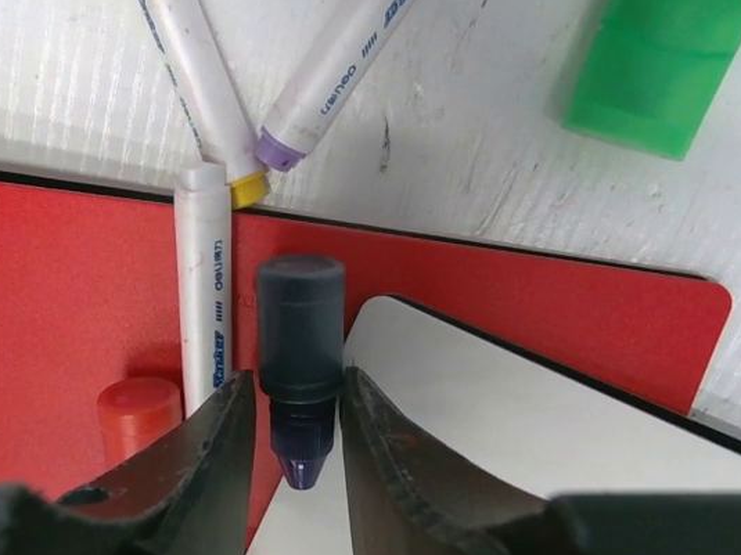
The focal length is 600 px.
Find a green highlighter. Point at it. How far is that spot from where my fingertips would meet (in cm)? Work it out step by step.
Where the fingertips would meet: at (297, 381), depth ≈ 14.9 cm
Green highlighter: at (679, 14), depth ≈ 11.1 cm
Ahead = object depth − fingertip depth = 11.1 − 14.9 = -3.8 cm
Right of the fingertips ≈ 7.2 cm
Down from the fingertips ≈ -7.3 cm
Distance = √(ahead² + right² + down²) = √((-3.8)² + 7.2² + (-7.3)²) = 10.9 cm
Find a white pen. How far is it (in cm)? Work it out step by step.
Position in the image: (201, 193)
Edge pixels: (179, 290), (230, 287)
Size in the image = √((230 − 179)² + (290 − 287)²) = 51 px
Physical size ≈ 1.2 cm
Distance = focal length × physical size ÷ size in the image = 600 × 1.2 ÷ 51 = 14.1 cm
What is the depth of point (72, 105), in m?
0.15
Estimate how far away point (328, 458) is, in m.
0.16
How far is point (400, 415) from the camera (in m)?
0.11
